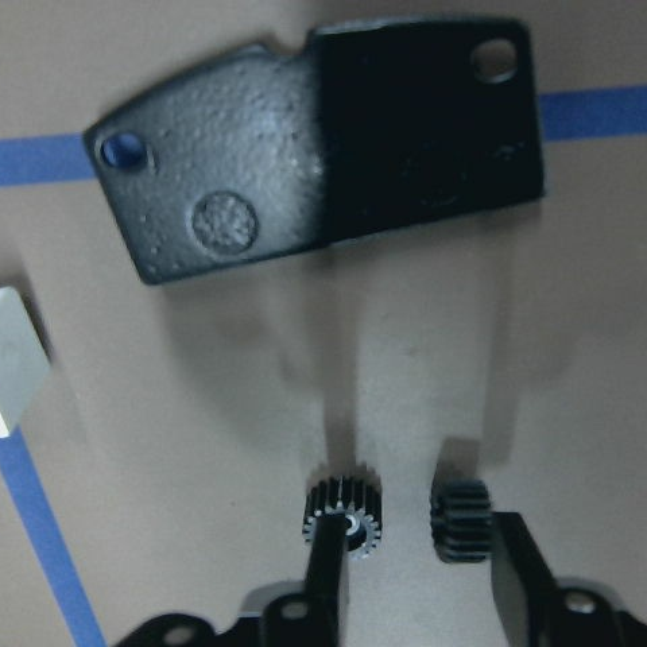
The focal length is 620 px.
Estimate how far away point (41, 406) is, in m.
0.164
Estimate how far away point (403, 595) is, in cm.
19.6
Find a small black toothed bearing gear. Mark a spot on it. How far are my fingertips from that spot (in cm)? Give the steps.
Where the fingertips would meet: pixel (418, 550), depth ≈ 16.0 cm
Small black toothed bearing gear: pixel (461, 508), depth ≈ 15.9 cm
Ahead = object depth - fingertip depth = 15.9 - 16.0 = -0.1 cm
Right of the fingertips ≈ 1.1 cm
Down from the fingertips ≈ -1.1 cm
Distance = √(ahead² + right² + down²) = √((-0.1)² + 1.1² + (-1.1)²) = 1.6 cm
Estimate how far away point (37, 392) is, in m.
0.162
